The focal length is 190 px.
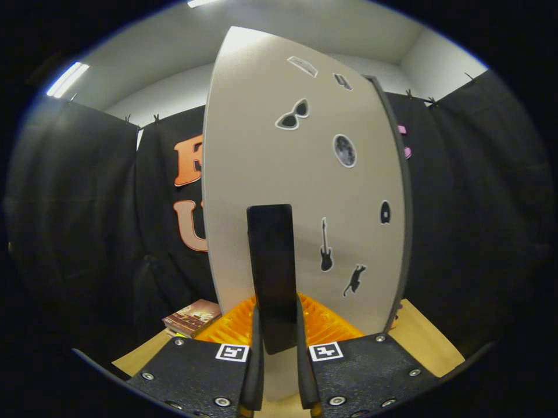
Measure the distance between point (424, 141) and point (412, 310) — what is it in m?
0.97

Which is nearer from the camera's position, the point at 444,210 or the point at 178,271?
the point at 444,210

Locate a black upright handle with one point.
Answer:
[269,255]

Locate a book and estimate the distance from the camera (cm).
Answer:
[192, 316], 54.1 cm

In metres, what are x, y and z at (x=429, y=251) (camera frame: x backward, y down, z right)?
(-0.727, 0.237, 0.773)

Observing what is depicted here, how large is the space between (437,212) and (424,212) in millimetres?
93

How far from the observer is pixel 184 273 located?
2.889 feet

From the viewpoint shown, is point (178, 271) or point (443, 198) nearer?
point (443, 198)

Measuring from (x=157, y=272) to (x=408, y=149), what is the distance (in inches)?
61.72

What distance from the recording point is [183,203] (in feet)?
2.89

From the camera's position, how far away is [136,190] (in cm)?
89.0

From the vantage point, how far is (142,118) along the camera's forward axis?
1.04 meters

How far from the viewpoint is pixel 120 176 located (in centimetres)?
80.4

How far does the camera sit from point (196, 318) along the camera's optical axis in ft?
1.74

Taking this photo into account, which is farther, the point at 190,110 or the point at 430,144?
the point at 190,110

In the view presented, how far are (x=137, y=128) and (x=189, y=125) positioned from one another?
43.8 centimetres

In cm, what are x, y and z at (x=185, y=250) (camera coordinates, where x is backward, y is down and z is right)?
(-88.0, 24.2, -48.6)

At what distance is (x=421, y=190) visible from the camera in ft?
2.48

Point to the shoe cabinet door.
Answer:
(263, 144)

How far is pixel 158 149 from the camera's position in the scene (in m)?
0.95
